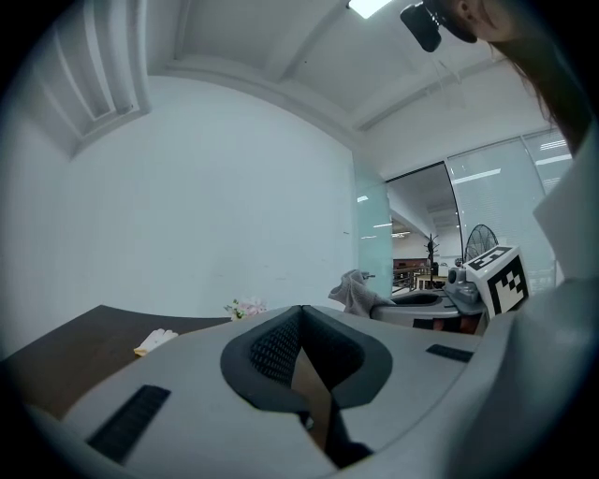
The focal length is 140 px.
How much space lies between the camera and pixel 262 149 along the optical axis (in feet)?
3.290

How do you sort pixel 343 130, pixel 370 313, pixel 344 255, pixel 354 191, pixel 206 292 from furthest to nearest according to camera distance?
pixel 343 130
pixel 354 191
pixel 344 255
pixel 206 292
pixel 370 313

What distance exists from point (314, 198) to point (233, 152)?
75.5cm

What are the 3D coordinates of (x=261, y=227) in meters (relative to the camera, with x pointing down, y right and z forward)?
(-0.078, -0.270, 0.940)

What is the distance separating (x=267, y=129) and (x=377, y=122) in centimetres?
223.2

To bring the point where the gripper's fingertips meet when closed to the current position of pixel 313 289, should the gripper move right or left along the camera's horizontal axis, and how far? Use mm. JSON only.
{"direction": "right", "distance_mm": 86}

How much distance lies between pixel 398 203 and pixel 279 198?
111.00 inches

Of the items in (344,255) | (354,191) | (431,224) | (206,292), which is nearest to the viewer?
(206,292)

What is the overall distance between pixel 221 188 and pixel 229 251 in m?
0.409

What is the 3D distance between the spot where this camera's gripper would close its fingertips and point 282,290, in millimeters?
915

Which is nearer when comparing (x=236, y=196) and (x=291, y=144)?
(x=236, y=196)

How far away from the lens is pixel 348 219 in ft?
4.806

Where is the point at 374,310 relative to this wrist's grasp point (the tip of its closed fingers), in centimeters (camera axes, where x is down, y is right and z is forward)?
(3.6, 8.4, 4.6)

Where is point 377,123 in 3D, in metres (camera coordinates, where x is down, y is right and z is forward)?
(-2.095, 1.380, 1.964)

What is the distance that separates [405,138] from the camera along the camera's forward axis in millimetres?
1656

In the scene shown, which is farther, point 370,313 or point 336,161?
point 336,161

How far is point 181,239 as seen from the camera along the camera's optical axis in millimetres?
664

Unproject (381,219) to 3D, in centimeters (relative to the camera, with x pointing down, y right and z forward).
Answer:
(-28.4, 113.9, 185.7)

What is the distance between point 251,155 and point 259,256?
755 mm

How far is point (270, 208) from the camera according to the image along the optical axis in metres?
0.989

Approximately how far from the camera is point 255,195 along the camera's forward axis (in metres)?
0.937

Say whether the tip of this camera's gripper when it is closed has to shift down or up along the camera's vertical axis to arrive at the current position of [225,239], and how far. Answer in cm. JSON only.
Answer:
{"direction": "up", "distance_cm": 5.5}

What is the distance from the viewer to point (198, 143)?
73.9 cm

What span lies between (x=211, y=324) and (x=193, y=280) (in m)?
0.264

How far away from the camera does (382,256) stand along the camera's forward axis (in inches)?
68.88

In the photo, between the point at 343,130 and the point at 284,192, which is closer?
the point at 284,192

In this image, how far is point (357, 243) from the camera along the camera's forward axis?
149.4 cm
